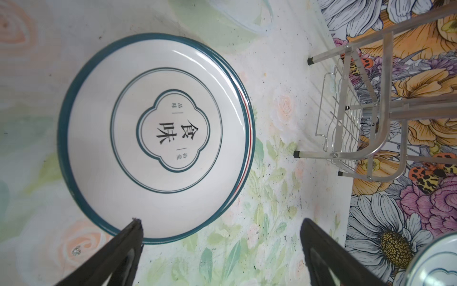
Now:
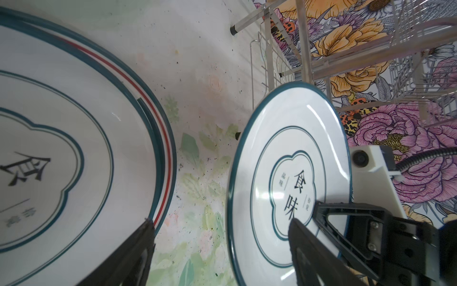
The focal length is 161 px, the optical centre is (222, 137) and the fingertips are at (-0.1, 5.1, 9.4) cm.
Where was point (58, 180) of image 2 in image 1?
[198, 142]
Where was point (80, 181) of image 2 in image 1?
[206, 147]
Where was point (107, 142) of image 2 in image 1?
[221, 126]
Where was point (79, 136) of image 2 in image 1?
[210, 119]
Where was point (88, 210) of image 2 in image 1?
[205, 167]
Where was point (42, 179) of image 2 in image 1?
[193, 139]
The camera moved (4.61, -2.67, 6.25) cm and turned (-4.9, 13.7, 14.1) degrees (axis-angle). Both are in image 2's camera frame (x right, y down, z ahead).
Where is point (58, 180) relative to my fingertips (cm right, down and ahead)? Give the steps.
Same point in image 1: (198, 142)
Lens distortion: small
Without the rotation = (198, 142) rotated by (4.9, -13.7, -14.1) degrees = (157, 139)
Shift in x = 157 - 58 = 99 px
Pixels from centre = 157 - 222 = -65 px
Depth = (focal length · move right - pixels from centre · move ahead) / shift = (161 · 4.61 - (-65) · 6.25) / 99 = (742.21 - (-406.25)) / 99 = 1148.46 / 99 = 11.6 cm
Right of the camera ≈ -11.9 cm
Down from the camera ≈ 2.9 cm
From the fingertips = (right, down, depth) - fingertips = (-11.9, 2.9, 11.6) - (-0.1, 5.1, 9.4) = (-11.8, -2.2, 2.2) cm
Is that point where the fingertips would close? no
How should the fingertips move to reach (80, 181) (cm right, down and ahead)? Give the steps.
Same point in image 1: (206, 147)
Lens distortion: small
Without the rotation = (206, 147) rotated by (4.9, -13.7, -14.1) degrees = (167, 142)
Shift in x = 167 - 80 = 87 px
Pixels from centre = 167 - 222 = -55 px
Depth = (focal length · move right - pixels from centre · move ahead) / shift = (161 · 4.61 - (-55) · 6.25) / 87 = (742.21 - (-343.75)) / 87 = 1085.96 / 87 = 12.5 cm
Right of the camera ≈ -11.1 cm
Down from the camera ≈ 3.2 cm
From the fingertips = (right, down, depth) - fingertips = (-11.1, 3.2, 12.5) - (-0.1, 5.1, 9.4) = (-11.0, -1.9, 3.1) cm
Is that point where the fingertips would close? no
